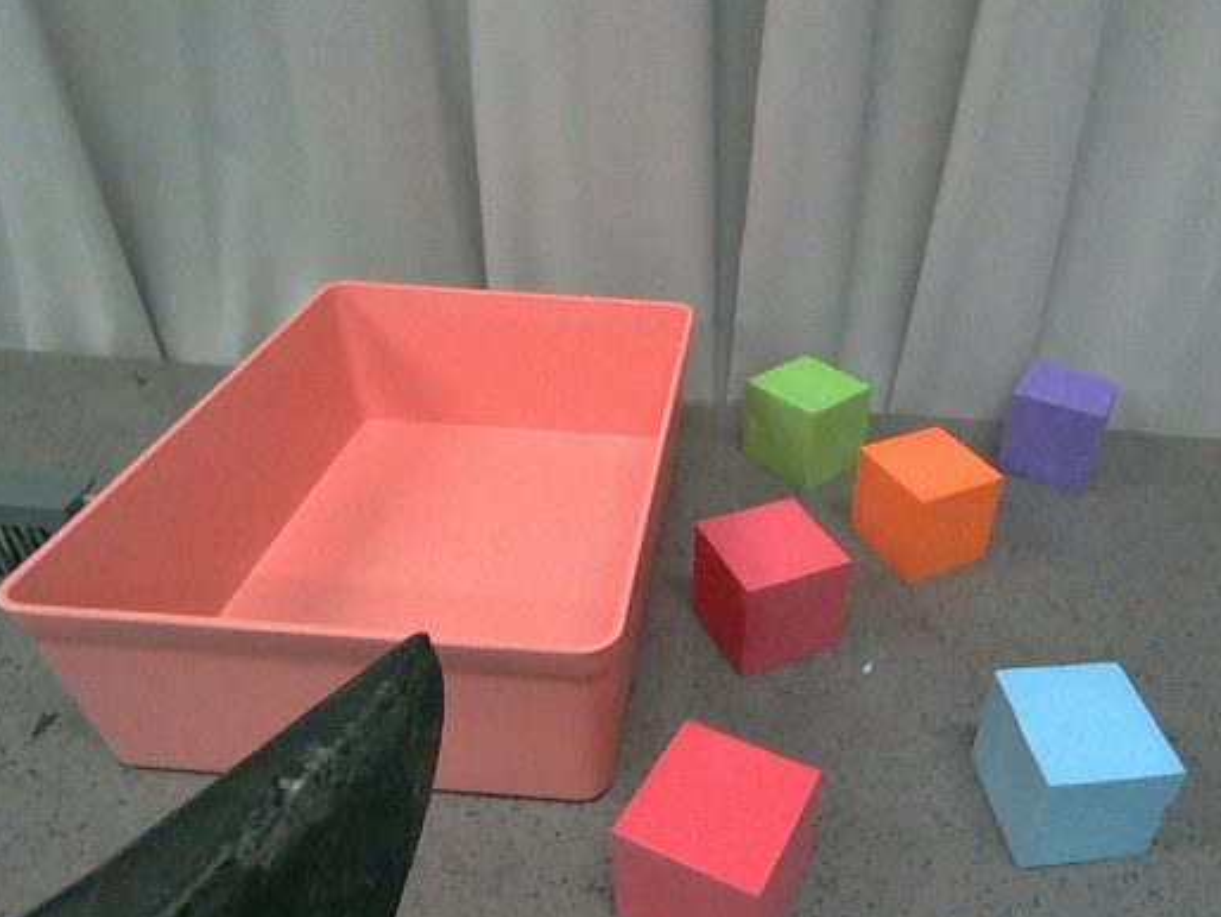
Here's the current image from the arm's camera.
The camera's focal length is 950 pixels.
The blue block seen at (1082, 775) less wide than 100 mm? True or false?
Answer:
true
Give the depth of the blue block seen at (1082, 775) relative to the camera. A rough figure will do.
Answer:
38 cm
